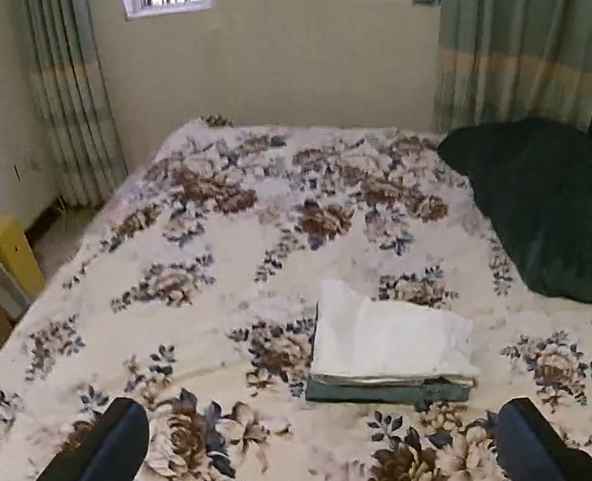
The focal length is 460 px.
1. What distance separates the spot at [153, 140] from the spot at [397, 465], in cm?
It's about 193.2 cm.
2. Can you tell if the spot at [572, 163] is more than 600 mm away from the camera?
yes
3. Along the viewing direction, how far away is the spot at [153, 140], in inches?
About 84.6 in.
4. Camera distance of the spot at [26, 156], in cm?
Estimated at 199.5 cm.
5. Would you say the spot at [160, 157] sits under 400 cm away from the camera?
yes
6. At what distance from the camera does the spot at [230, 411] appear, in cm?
Estimated at 76.5 cm.
